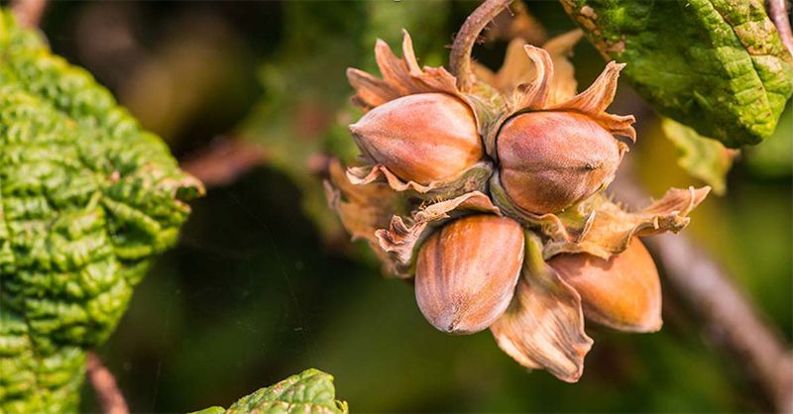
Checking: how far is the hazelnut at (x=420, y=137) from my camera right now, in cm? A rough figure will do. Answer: 20 cm
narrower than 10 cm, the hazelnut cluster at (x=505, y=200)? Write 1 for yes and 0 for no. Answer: 1
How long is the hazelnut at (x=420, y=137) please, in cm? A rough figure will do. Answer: 2 cm
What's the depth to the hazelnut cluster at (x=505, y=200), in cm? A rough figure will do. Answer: 21 cm
